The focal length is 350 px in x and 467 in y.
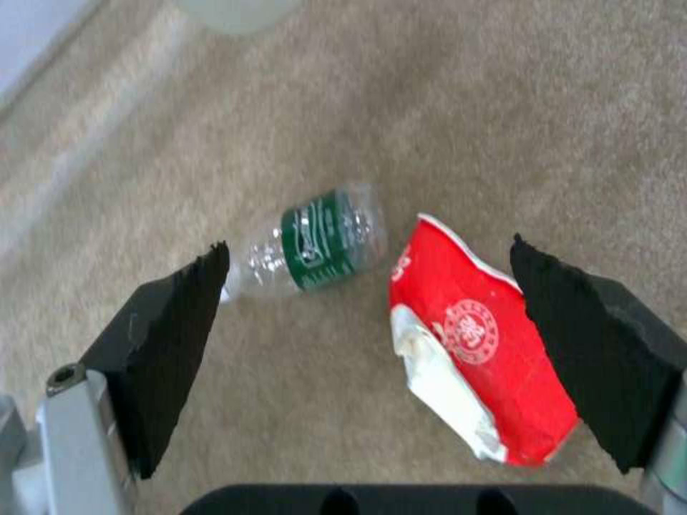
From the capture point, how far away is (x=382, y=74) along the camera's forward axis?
38.2 cm

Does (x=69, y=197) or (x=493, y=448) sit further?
(x=69, y=197)

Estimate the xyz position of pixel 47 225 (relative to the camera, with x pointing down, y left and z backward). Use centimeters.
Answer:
(-3.8, 44.4, -52.3)

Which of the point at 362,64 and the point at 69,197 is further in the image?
the point at 69,197

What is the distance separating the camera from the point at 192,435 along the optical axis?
393mm

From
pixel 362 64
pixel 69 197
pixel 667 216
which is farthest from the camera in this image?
pixel 69 197

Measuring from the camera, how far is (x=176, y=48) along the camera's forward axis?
52.3 centimetres

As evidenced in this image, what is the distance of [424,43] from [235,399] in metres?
0.356

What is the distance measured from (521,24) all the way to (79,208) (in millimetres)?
598

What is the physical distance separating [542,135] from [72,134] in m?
0.659

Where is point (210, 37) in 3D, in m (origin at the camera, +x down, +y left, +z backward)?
(-0.239, 0.191, -0.500)

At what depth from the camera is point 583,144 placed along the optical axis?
301mm

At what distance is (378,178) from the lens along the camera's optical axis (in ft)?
1.164

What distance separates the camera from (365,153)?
1.199 feet

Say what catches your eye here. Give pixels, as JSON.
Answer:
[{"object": "bottle", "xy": [314, 243]}, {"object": "cup", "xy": [476, 335]}, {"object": "pale green bin", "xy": [235, 9]}]

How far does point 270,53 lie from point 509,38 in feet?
0.917

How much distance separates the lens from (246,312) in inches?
15.88

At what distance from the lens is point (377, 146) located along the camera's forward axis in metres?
0.363
